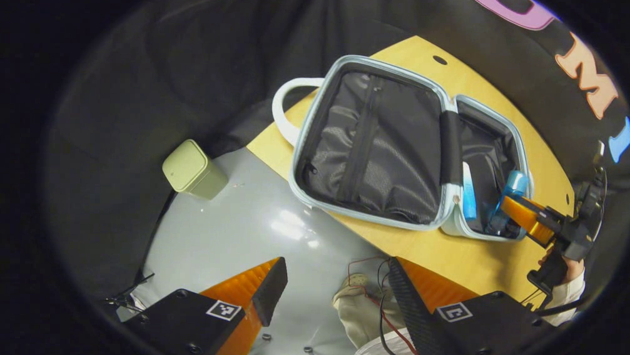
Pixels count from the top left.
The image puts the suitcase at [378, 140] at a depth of 276 mm.
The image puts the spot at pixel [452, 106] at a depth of 283 mm.
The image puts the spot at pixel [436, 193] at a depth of 247 mm.
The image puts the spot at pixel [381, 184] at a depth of 258 mm.
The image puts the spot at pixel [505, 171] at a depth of 300 mm.
